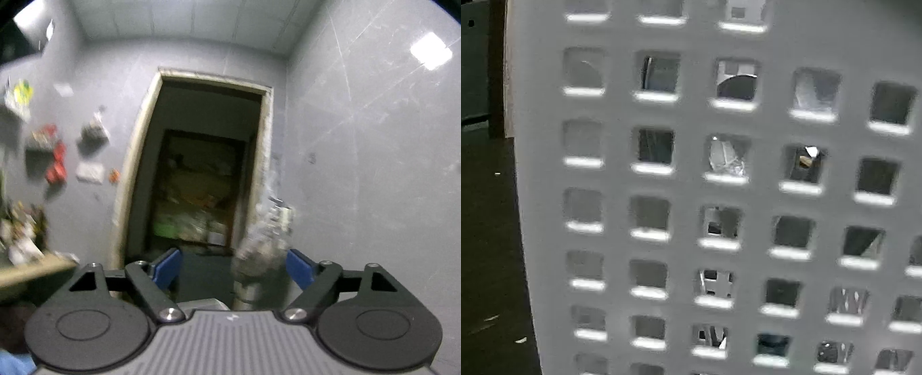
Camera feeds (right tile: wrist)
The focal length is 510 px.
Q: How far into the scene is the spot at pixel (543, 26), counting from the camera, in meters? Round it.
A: 0.07 m
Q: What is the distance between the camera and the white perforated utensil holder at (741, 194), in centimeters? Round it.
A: 7 cm
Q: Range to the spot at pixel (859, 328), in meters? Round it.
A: 0.07 m
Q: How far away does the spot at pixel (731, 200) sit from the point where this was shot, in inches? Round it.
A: 3 in
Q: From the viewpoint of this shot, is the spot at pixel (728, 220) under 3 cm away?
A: No
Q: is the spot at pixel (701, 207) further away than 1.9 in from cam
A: Yes
